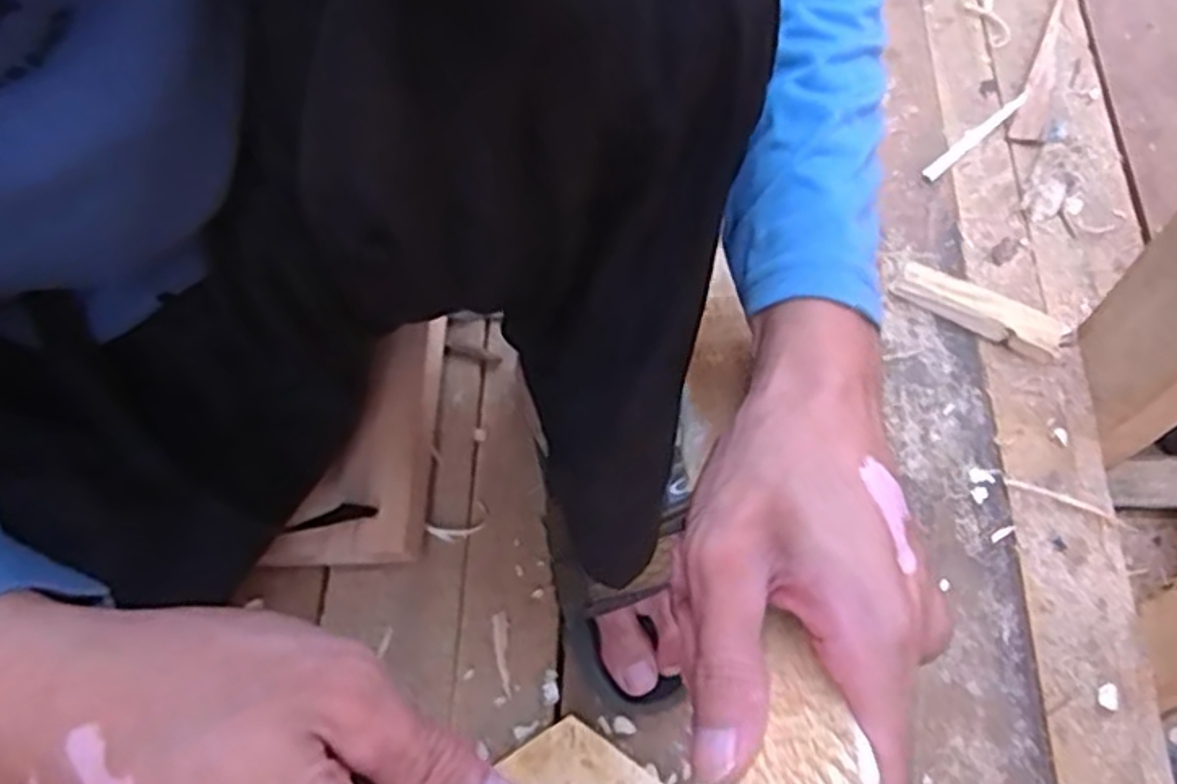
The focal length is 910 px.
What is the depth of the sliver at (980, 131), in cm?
74.6
